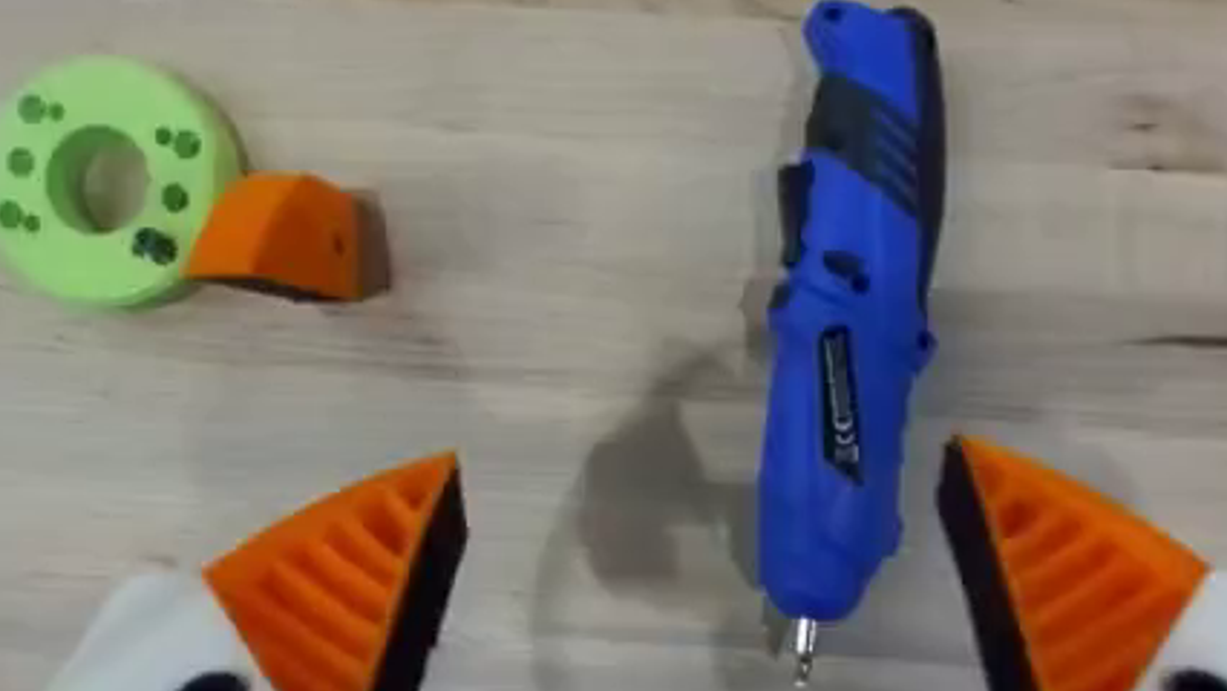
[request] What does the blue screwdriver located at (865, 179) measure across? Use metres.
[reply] 0.055 m
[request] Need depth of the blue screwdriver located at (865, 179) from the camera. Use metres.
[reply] 0.341 m
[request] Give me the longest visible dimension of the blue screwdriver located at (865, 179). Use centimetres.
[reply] 20.0 cm
